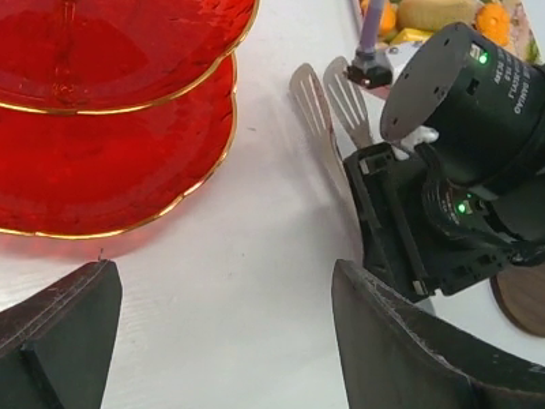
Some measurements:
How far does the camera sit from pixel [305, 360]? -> about 37.2 cm
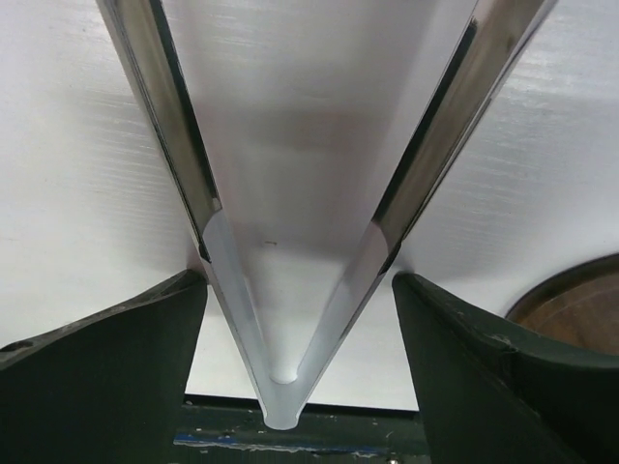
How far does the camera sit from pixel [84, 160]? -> about 11.0 cm
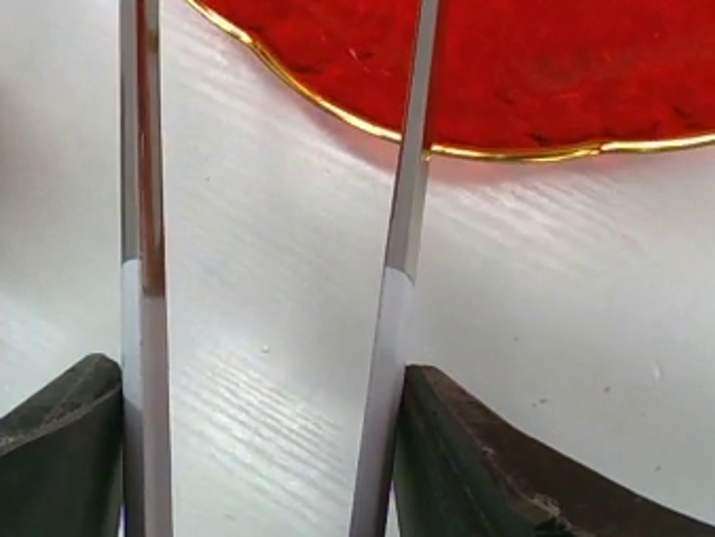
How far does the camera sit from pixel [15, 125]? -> about 24.9 cm
